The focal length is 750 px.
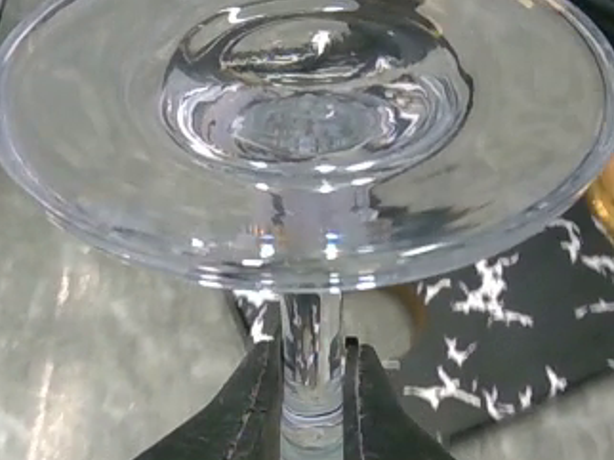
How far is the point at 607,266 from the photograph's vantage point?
39.2cm

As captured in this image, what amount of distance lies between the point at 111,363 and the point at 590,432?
0.236 metres

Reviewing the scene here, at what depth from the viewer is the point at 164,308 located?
374 millimetres

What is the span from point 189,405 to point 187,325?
0.041 meters

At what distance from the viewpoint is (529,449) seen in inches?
13.93

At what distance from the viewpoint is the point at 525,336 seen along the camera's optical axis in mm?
365

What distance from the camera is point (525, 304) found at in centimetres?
37.5

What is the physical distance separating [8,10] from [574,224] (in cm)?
35.5

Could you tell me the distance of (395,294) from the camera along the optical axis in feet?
1.245

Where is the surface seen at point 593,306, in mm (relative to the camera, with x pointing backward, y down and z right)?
(-378, 39, 148)

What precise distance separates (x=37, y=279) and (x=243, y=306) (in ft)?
0.335

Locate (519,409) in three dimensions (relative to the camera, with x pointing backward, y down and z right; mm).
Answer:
(-345, 85, 100)

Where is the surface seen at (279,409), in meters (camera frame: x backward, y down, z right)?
(-0.124, 0.030, -0.005)

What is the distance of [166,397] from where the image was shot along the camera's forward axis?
350mm

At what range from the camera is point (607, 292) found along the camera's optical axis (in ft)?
1.259

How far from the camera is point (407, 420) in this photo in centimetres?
10.1

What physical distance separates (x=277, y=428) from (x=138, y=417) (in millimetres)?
240
